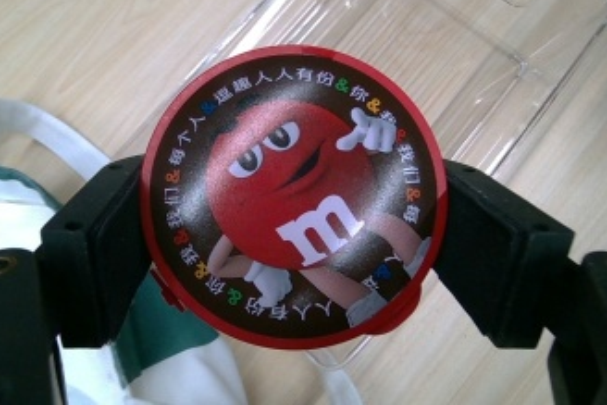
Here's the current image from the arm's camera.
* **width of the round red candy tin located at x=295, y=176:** 6.7 centimetres
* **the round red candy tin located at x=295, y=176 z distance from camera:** 8.7 centimetres
